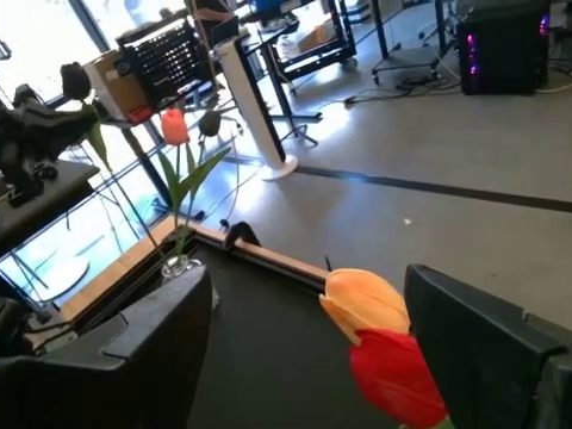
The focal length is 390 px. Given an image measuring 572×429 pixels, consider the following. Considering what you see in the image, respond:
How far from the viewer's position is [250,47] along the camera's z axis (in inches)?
105.50

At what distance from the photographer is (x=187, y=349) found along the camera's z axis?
0.270ft

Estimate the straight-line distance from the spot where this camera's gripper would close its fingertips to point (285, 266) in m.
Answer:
0.546

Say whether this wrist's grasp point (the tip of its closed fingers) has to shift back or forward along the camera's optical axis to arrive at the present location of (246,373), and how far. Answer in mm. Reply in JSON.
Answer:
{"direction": "forward", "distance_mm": 418}

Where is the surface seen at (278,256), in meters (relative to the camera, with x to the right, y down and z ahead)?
(-0.014, 0.074, 0.684)

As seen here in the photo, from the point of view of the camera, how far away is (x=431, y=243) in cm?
177.9

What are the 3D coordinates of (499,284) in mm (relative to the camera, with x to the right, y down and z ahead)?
(823, 268, 1496)

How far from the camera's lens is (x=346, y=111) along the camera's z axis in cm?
321.5

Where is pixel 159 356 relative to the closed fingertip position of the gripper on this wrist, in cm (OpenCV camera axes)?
(-3.1, 0.7, -4.2)

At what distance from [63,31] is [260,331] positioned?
3.539m

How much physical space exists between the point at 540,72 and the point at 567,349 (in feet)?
9.745

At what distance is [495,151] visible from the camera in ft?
7.034

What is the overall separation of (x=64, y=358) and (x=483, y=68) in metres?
3.013

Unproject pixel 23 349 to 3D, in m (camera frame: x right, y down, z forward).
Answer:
(-0.431, 0.222, 0.623)

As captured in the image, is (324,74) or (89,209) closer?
(89,209)

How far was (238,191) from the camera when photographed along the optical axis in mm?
2774

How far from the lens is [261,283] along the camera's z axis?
65.9 centimetres

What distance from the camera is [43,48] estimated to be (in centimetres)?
305.2

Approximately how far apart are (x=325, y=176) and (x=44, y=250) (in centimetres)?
221.4

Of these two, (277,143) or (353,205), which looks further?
(277,143)

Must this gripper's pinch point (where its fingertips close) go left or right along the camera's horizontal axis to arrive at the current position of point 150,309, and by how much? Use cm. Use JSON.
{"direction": "left", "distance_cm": 3.5}

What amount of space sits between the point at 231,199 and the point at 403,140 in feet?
4.027

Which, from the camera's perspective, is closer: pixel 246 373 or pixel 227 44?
pixel 246 373

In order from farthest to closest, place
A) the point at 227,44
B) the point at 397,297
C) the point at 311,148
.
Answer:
the point at 311,148 → the point at 227,44 → the point at 397,297

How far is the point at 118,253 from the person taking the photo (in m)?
2.538

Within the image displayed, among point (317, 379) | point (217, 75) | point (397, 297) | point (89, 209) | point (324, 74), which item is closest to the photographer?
point (397, 297)

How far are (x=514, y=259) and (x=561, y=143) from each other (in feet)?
2.841
